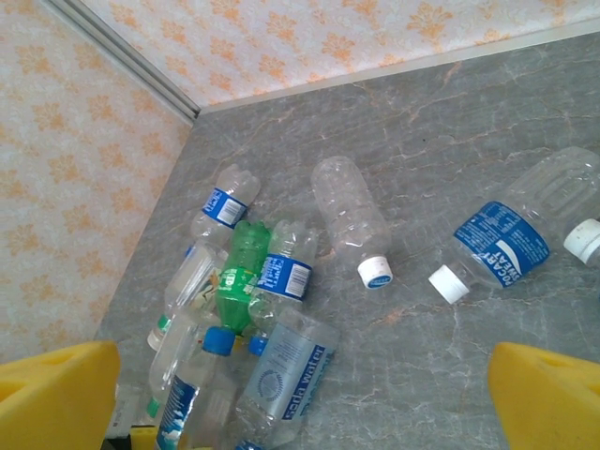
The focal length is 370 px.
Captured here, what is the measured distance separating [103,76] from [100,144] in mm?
135

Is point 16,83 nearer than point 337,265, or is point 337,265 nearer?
point 337,265

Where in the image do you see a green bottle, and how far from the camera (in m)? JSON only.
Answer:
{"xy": [242, 272], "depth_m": 0.441}

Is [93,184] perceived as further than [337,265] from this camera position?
Yes

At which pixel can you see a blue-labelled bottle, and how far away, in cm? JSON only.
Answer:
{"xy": [510, 233], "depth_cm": 28.9}

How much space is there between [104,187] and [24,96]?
198 millimetres

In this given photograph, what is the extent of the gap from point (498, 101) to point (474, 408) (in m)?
0.325

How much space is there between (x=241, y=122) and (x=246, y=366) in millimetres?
451

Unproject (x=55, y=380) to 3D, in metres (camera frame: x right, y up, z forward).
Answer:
(-0.048, -0.031, 0.071)

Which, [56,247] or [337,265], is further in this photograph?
[56,247]

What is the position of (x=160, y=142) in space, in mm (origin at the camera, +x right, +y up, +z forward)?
(-322, 178, 822)

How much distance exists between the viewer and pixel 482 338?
32.1cm

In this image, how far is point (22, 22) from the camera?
614 millimetres

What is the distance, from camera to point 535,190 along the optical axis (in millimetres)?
292

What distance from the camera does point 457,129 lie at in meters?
0.431

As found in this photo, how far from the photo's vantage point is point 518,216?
29.1cm

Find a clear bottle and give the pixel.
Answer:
[352, 216]

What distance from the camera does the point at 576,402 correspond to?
0.216ft

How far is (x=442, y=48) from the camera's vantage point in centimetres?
51.4

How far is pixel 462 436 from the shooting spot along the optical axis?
29.8cm
